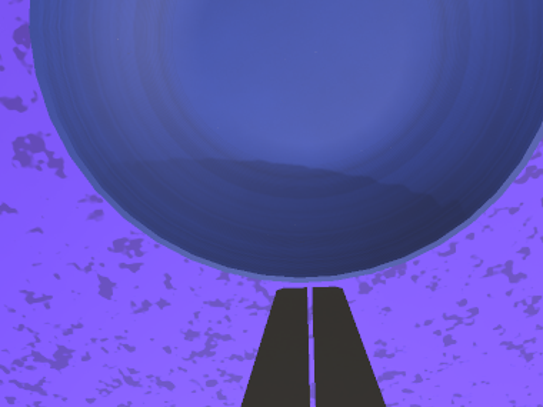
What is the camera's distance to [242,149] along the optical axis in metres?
0.258

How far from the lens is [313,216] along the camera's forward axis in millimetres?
262

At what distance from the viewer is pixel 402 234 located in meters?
0.251

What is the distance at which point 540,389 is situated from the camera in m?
0.344

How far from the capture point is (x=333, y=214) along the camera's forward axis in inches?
10.28

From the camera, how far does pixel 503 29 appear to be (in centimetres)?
21.1

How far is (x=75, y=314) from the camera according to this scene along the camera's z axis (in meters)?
0.320

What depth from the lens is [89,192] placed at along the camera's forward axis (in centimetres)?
27.7

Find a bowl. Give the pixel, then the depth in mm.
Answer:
(300,54), 234 mm
